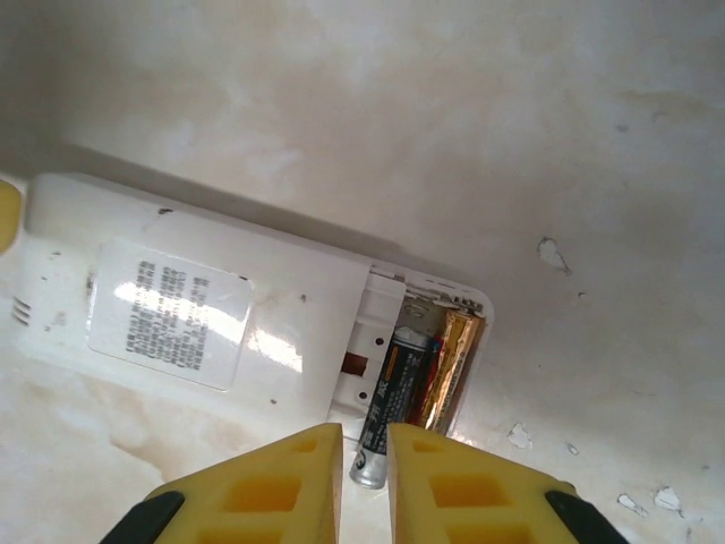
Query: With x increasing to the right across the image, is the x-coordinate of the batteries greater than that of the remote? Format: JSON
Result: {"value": "yes"}
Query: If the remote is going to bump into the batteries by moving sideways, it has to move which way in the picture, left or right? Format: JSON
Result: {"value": "right"}
